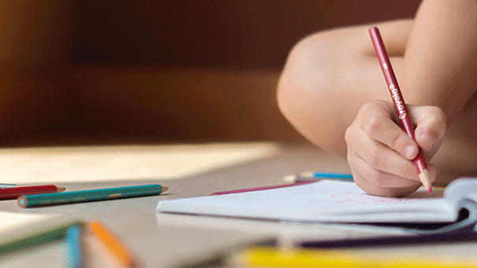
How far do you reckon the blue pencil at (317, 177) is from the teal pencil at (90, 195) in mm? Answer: The Euclidean distance from the blue pencil at (317, 177) to the teal pencil at (90, 195) measures 200mm.
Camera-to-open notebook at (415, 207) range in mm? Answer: In camera coordinates, the open notebook at (415, 207) has a depth of 497mm.
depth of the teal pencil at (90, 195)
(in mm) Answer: The camera sees the teal pencil at (90, 195) at a depth of 588mm.
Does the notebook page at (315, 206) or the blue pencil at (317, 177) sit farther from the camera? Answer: In this photo, of the notebook page at (315, 206) and the blue pencil at (317, 177), the more distant one is the blue pencil.
